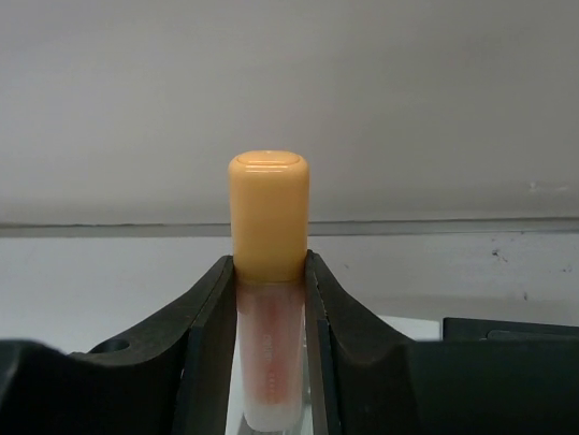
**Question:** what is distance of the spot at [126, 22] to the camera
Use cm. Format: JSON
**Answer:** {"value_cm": 31.4}

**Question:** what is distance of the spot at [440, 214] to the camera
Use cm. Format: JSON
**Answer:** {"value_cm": 41.2}

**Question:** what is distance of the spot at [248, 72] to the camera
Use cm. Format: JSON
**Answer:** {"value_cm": 32.8}

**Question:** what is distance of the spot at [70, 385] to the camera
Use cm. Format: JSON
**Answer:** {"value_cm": 4.0}

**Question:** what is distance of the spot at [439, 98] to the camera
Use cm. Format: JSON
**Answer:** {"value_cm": 31.2}

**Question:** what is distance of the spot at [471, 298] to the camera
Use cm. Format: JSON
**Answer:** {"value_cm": 35.1}

